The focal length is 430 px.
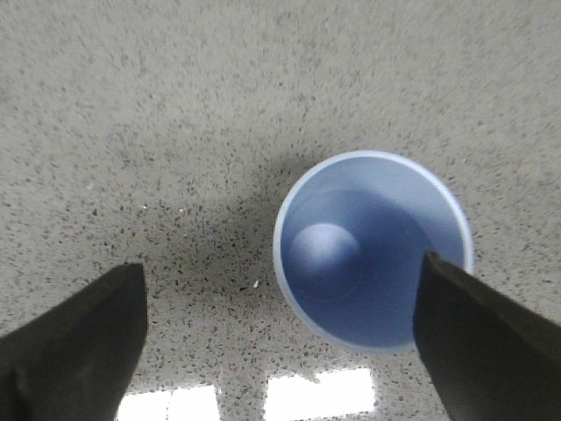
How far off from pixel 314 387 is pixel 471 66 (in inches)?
9.50

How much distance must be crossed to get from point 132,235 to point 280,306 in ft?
0.327

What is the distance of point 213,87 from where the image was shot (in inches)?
11.41

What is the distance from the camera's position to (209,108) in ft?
0.938

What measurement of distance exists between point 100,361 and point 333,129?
231 mm

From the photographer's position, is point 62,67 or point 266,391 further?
point 62,67

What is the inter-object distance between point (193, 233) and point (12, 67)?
161 millimetres

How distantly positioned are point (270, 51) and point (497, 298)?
0.252 metres

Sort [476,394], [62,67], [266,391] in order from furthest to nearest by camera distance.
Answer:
[62,67], [266,391], [476,394]

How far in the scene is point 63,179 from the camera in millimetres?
267

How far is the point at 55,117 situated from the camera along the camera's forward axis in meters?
0.276

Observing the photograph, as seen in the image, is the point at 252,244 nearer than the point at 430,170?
Yes

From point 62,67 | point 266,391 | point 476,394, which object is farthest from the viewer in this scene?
point 62,67

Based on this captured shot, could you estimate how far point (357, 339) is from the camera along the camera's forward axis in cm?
16.5

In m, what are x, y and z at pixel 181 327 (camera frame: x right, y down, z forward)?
(-0.058, 0.080, 0.252)

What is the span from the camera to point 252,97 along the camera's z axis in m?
0.290

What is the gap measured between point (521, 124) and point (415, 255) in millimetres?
162

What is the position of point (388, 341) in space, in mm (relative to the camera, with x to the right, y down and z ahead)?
(40, 56, 162)

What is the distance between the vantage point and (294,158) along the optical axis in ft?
0.926

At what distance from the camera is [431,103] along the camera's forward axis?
300 millimetres

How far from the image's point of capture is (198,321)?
0.833 feet

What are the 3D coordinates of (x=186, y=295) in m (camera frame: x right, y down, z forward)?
(-0.057, 0.062, 0.257)

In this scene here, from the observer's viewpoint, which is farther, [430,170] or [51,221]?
[430,170]
